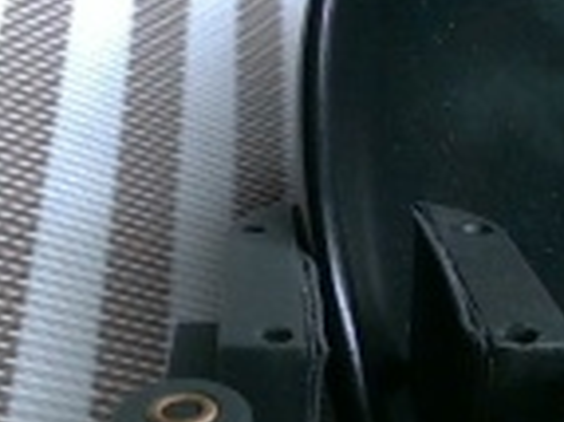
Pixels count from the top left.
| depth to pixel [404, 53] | 6.8 inches. |
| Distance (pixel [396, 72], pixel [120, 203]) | 2.5 inches. |
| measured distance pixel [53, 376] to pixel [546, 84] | 5.4 inches. |
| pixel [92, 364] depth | 4.9 inches. |
